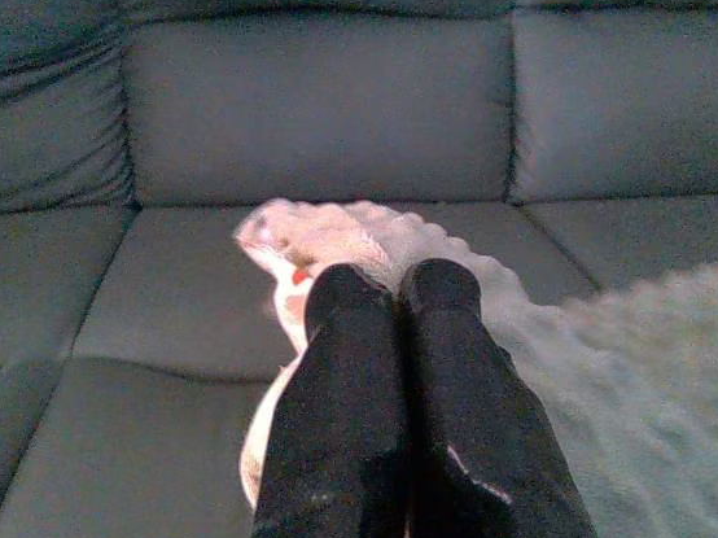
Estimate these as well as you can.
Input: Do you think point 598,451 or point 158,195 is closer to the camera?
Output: point 598,451
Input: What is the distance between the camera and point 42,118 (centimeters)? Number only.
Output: 66.3
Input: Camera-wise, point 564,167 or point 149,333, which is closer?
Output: point 149,333
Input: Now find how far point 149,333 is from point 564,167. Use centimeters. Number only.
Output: 61.4
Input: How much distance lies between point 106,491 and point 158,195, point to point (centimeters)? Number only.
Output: 45.0
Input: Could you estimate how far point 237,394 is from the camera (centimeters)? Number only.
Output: 45.4
